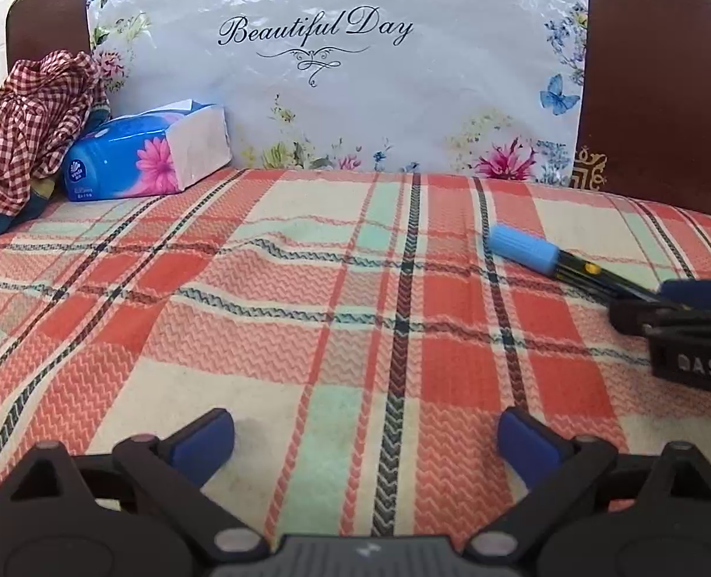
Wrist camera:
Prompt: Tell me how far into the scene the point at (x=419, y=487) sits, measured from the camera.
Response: around 12.6 centimeters

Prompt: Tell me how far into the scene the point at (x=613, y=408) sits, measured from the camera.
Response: around 15.1 centimeters

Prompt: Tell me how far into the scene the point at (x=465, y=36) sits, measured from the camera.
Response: around 32.2 centimeters

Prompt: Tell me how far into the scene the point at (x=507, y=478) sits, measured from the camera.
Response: around 12.7 centimeters

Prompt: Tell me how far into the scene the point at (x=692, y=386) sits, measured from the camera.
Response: around 13.3 centimeters

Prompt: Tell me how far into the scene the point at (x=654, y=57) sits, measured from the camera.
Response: around 29.3 centimeters

